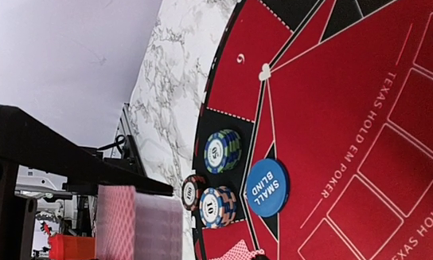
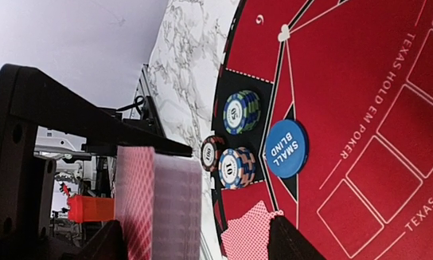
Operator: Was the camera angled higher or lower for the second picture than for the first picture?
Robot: Lower.
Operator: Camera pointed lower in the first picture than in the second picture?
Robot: No.
